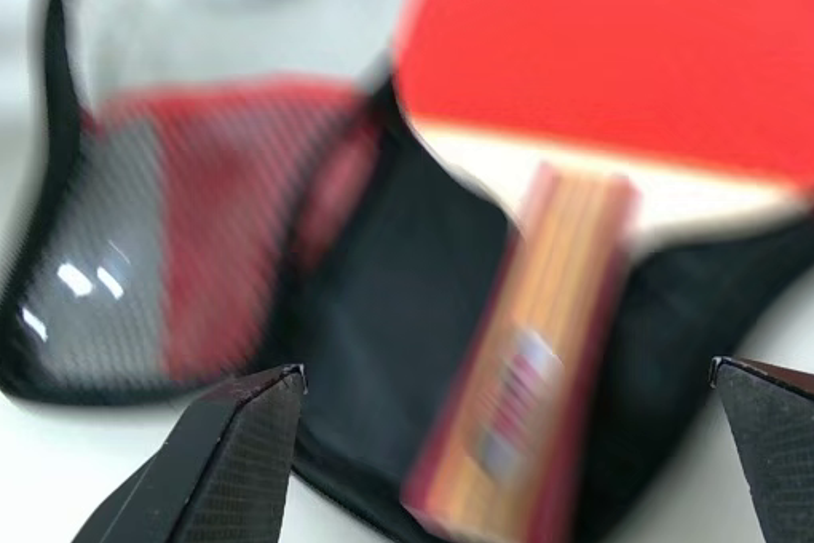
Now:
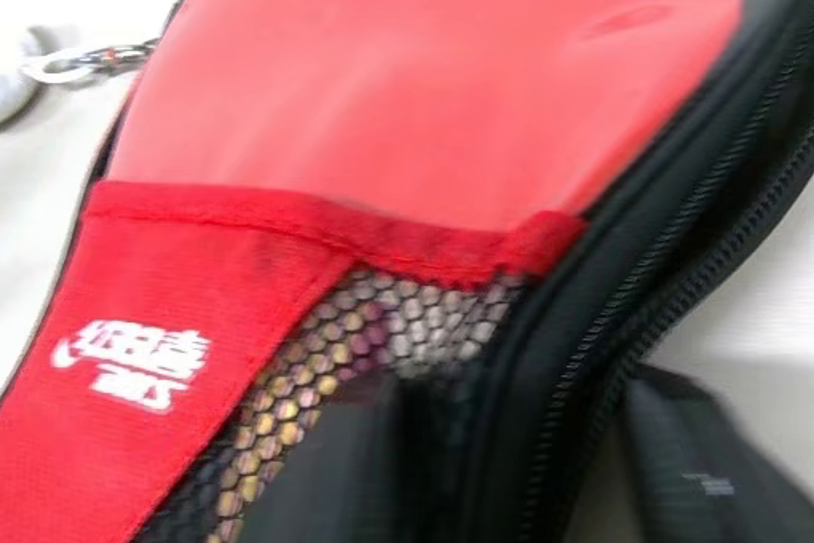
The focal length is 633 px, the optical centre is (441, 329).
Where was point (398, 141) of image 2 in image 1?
[650, 101]
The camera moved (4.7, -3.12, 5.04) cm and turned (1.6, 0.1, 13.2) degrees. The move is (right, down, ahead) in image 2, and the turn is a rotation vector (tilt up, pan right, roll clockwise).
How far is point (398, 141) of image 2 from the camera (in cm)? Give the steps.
Match in image 1: (650, 101)
Lens distortion: small
With the camera's turn undone = (650, 101) rotated by (-1.6, -0.1, -13.2) degrees = (592, 80)
Disparity in x = 592 − 398 = 194 px
Pixels from centre = 592 − 441 = 151 px
Depth = (focal length × move right − pixels from centre × move ahead) / disparity = (633 × 4.7 − 151 × 5.04) / 194 = (2975.1 − 761.04) / 194 = 2214.06 / 194 = 11.4 cm
